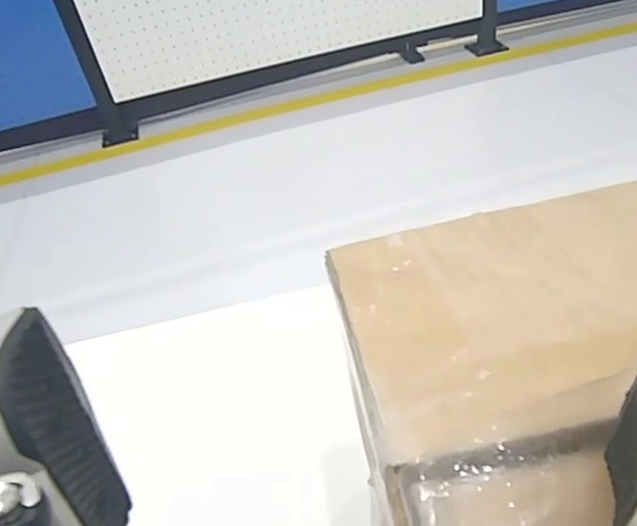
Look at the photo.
distance between the surface at (110, 253) and the surface at (558, 519) = 169.8 centimeters
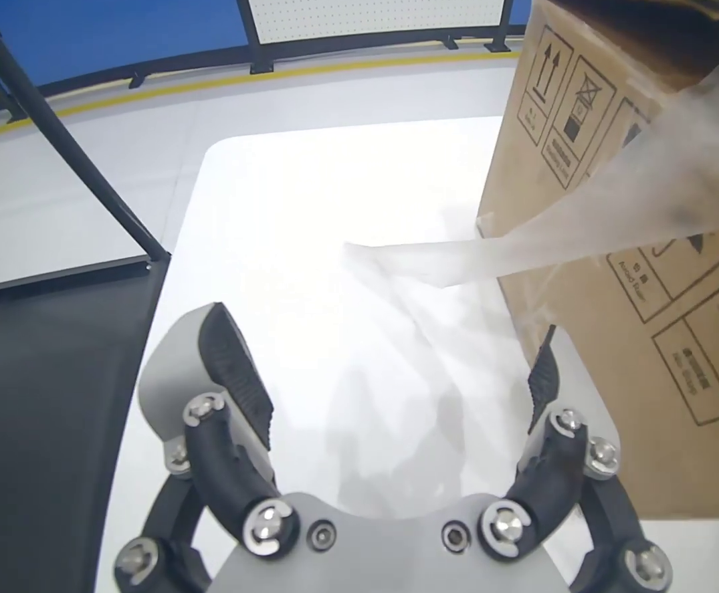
distance between the surface at (594, 260) and the surface at (513, 320) = 10.2 centimeters
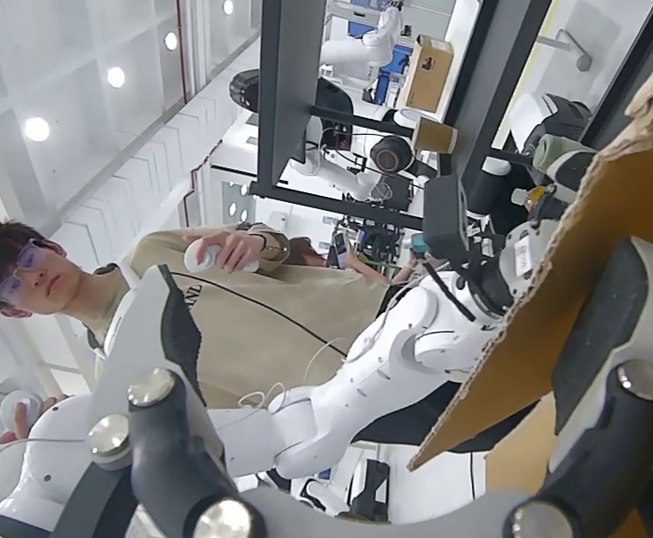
distance between the surface at (288, 69) and the surface at (451, 139) = 32.8 centimeters
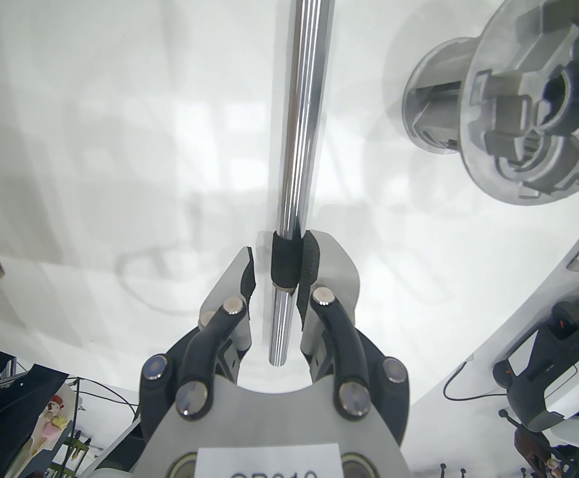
distance between the surface at (238, 272) and the surface at (440, 242) = 12.1 centimeters
